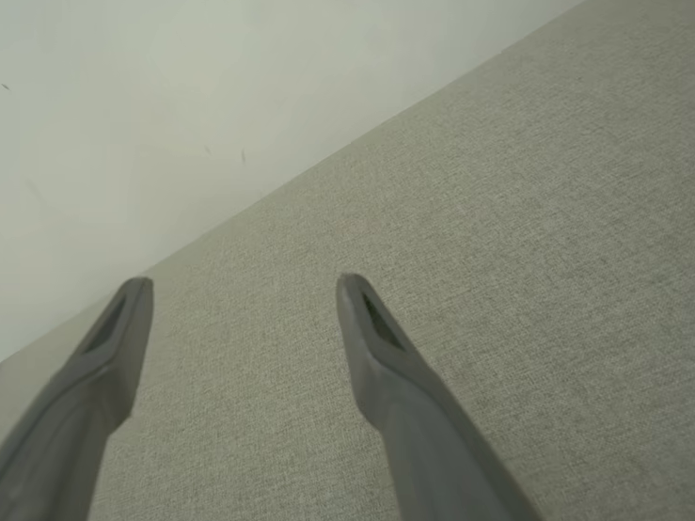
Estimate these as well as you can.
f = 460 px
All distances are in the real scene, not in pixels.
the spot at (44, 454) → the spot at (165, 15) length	0.56 meters
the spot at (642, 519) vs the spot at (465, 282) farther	The spot at (465, 282)
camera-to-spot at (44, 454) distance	0.06 meters
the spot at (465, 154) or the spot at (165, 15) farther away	The spot at (165, 15)
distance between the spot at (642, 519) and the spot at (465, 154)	0.23 meters
